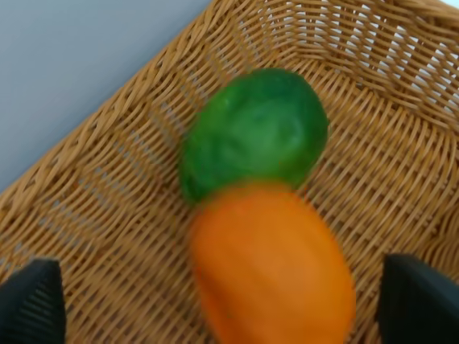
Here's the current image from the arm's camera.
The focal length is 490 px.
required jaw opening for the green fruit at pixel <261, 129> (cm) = 7.0
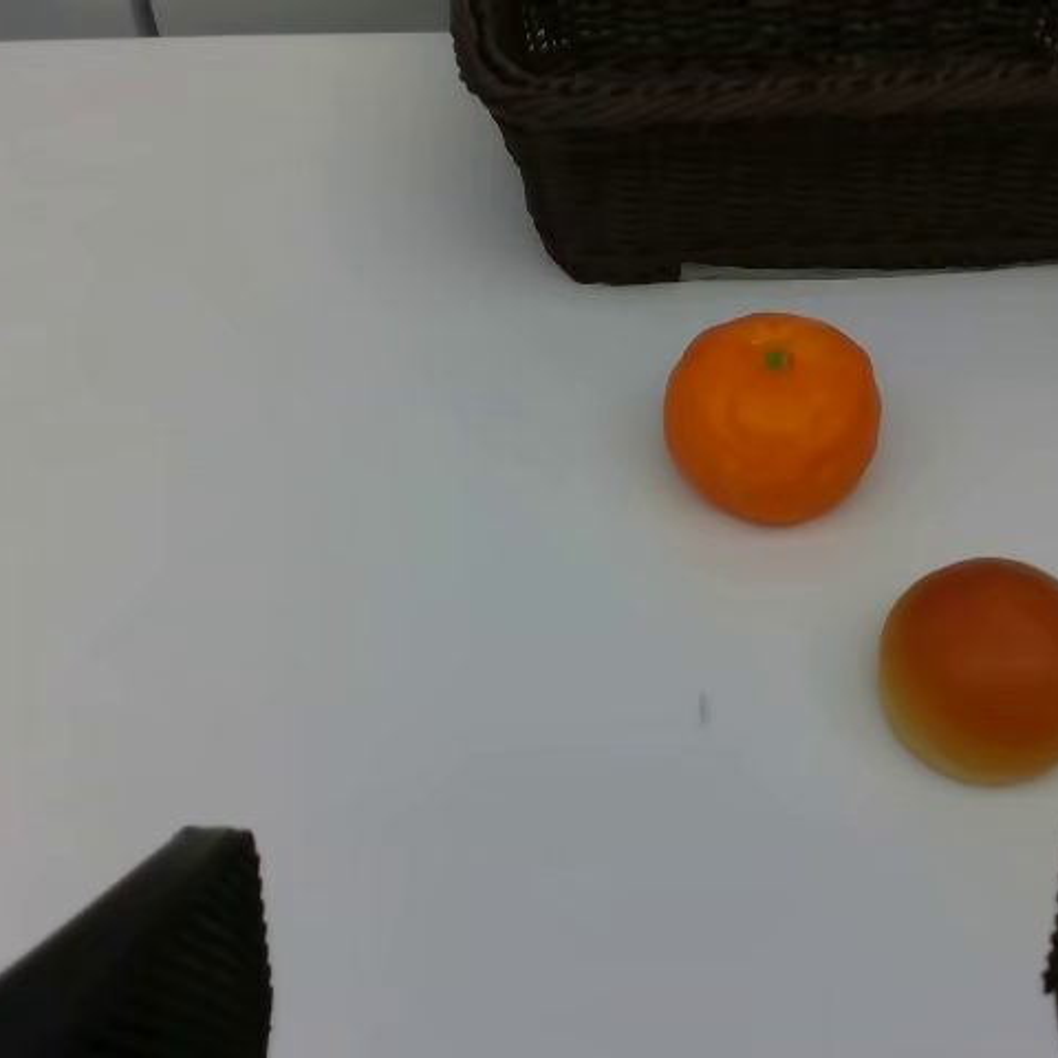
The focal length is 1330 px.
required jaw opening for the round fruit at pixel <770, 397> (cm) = 6.7
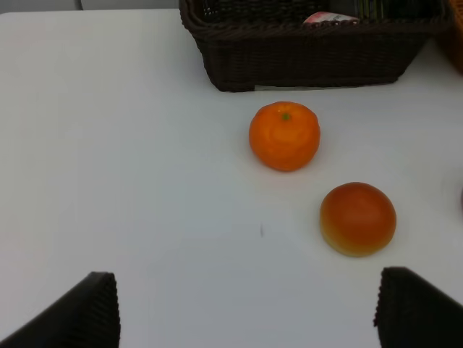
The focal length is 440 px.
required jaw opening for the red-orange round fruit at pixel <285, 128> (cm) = 6.8
